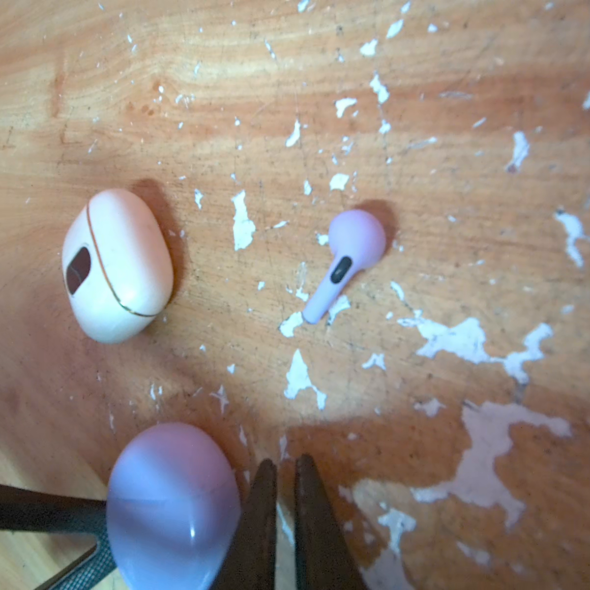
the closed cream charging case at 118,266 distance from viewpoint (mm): 115
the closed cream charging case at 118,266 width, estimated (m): 0.042
